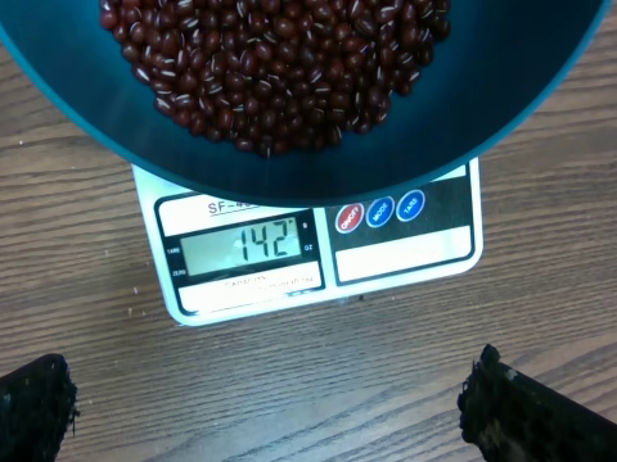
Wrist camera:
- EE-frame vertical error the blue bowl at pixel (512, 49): up: 67 millimetres
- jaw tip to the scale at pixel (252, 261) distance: 98 millimetres
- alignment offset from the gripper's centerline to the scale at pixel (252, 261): left: 11 millimetres, down: 24 millimetres
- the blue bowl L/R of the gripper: right
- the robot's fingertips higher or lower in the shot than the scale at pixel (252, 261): lower
